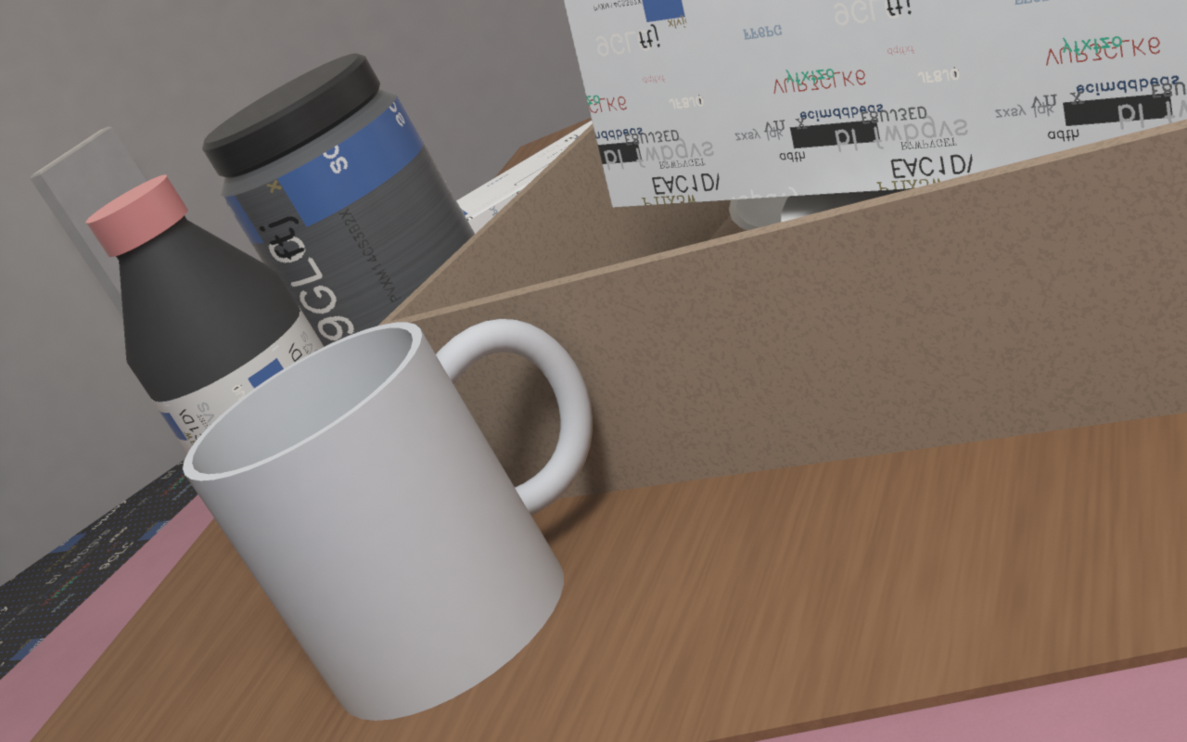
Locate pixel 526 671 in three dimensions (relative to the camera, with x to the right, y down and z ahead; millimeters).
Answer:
(-19, 84, 458)

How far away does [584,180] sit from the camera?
2.087 feet

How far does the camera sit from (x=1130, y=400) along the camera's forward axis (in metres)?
0.417

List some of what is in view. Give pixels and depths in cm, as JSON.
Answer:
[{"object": "mug", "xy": [393, 511], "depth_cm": 44.7}]

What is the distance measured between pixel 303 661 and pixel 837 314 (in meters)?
0.214

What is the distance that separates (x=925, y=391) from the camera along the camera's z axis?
1.469 ft

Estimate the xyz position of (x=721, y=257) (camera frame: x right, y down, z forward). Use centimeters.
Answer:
(3.6, -3.2, 45.6)

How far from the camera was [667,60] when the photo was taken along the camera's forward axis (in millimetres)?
514

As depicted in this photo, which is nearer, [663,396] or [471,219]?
[663,396]

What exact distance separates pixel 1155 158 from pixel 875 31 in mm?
117

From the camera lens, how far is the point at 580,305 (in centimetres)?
49.2

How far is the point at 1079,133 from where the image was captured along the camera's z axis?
0.451 m

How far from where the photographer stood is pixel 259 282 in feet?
1.759

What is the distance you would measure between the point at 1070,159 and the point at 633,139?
0.586 feet

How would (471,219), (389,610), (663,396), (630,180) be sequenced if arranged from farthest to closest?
(471,219) > (630,180) > (663,396) > (389,610)

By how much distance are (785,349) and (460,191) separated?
335.4 cm

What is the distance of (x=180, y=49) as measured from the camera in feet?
11.282

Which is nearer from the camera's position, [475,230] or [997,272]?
[997,272]
